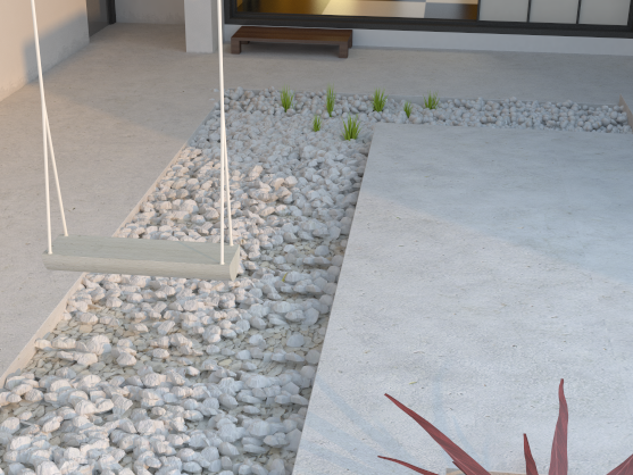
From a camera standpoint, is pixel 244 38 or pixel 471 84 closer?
pixel 471 84

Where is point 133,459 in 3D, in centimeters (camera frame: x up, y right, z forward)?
(-53, -44, 240)

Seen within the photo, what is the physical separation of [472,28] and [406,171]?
2.52 meters

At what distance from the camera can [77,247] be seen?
8.08ft

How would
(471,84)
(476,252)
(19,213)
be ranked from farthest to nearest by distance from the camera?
(471,84), (19,213), (476,252)

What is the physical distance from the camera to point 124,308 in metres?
3.10

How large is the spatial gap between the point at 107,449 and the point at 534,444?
1008mm

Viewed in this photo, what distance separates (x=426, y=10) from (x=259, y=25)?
1162mm

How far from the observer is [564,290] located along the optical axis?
3.01m

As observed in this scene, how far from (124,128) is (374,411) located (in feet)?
8.72

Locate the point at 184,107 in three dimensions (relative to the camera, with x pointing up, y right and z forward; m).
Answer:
(0.65, -0.66, 5.01)

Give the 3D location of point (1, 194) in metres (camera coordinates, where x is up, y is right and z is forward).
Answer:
(0.16, -1.21, 3.87)

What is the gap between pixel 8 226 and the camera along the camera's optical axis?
3.58 m

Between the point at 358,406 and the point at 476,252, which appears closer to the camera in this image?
the point at 358,406

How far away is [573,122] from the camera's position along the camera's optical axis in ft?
15.9

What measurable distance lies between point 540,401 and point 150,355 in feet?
3.62

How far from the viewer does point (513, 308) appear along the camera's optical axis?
2.90 metres

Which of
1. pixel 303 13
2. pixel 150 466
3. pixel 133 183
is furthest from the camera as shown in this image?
pixel 303 13

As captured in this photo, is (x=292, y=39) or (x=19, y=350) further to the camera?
(x=292, y=39)

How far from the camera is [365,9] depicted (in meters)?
6.73

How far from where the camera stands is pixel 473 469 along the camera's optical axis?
6.61 feet

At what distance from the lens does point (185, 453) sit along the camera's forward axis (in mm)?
2356

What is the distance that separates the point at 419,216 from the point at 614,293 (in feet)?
2.62
